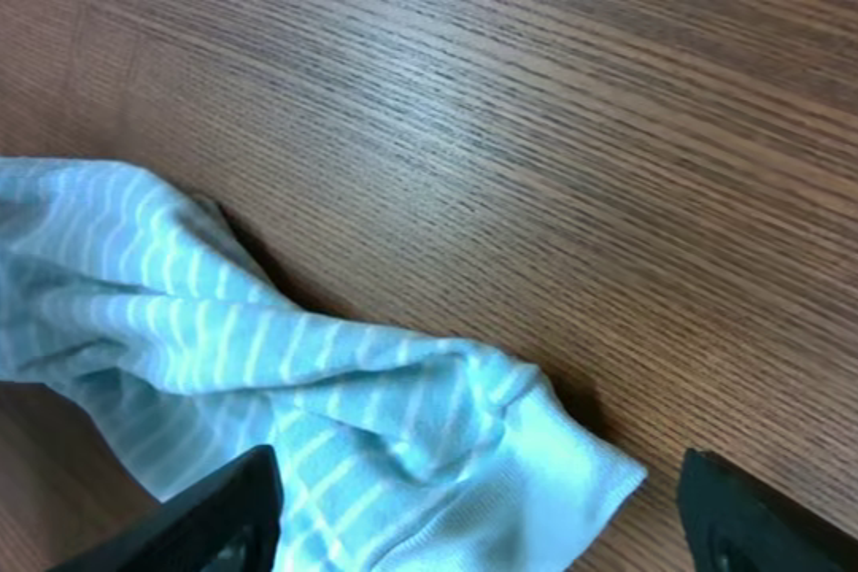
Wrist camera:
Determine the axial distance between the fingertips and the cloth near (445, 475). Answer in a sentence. The axial distance from the jaws to the cloth near (445, 475) is 26 millimetres.
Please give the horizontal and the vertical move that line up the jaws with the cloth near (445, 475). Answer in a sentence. For the TCP to aim directly at the cloth near (445, 475), the required in-plane correction is 12 millimetres to the left and 27 millimetres down.
